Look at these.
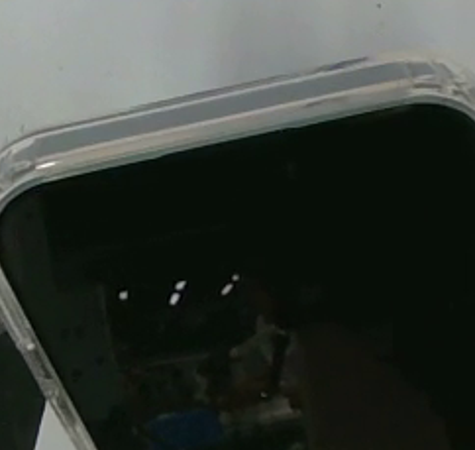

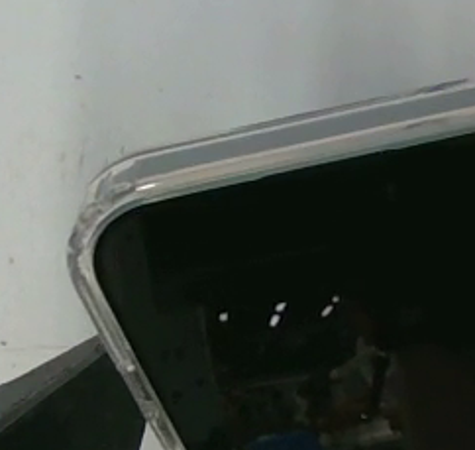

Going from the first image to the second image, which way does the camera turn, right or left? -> left
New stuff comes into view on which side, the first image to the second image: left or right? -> left
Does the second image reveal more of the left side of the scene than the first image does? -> yes
